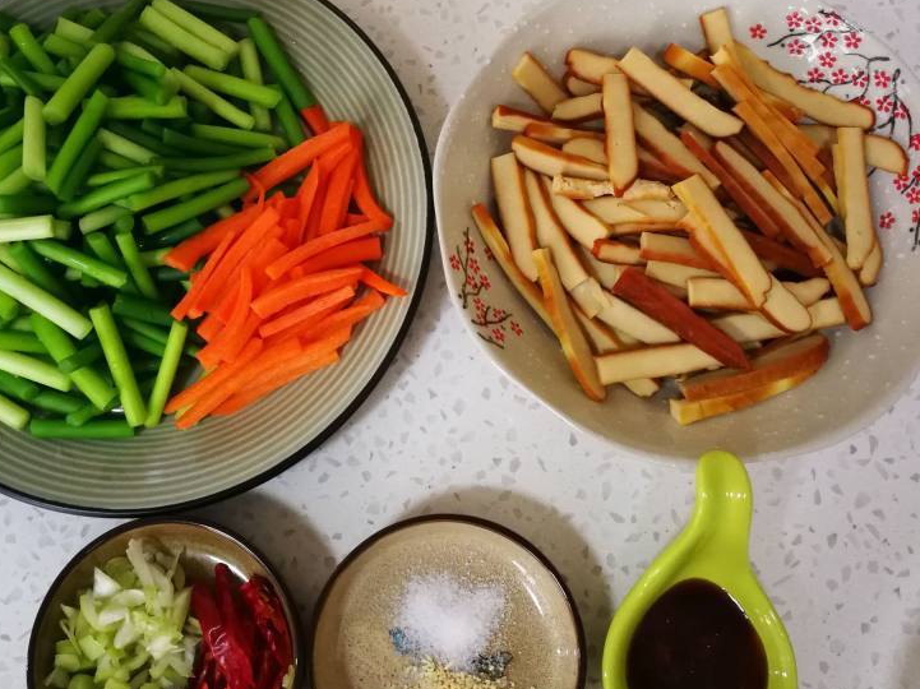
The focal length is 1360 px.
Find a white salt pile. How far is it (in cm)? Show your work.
Position in the image: (448, 619)
Opposite edges: (396, 616), (500, 620)
Span in the image = √((500 - 396)² + (620 - 616)²) = 104 px
Real span ≈ 4.1 cm
Depth = focal length · real span / span in the image = 1360 · 4.1 / 104 = 53.6 cm
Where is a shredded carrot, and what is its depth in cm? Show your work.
Position in the image: (283, 274)
Opposite edges: (184, 428), (360, 132)
Span in the image = √((360 - 184)² + (428 - 132)²) = 344 px
Real span ≈ 13.8 cm
Depth = focal length · real span / span in the image = 1360 · 13.8 / 344 = 54.6 cm
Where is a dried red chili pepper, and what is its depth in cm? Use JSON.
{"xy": [231, 664], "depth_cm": 52.2}
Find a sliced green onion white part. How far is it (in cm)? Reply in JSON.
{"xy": [129, 653], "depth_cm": 53.5}
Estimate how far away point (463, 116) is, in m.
0.514
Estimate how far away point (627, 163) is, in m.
0.506
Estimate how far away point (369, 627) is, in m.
0.537
